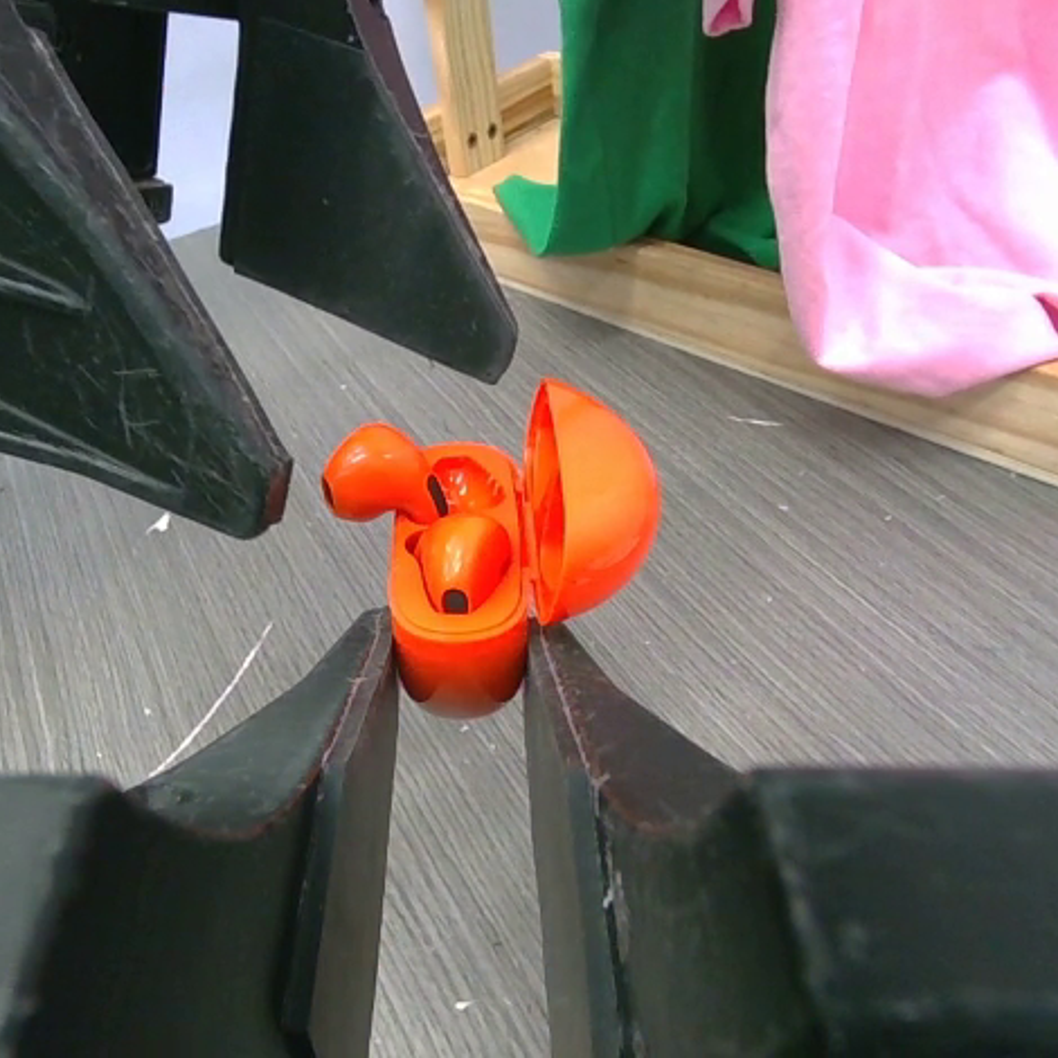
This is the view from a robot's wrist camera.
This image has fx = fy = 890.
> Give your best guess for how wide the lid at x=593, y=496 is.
To fit around the lid at x=593, y=496, the fingers should spread 2.1cm.
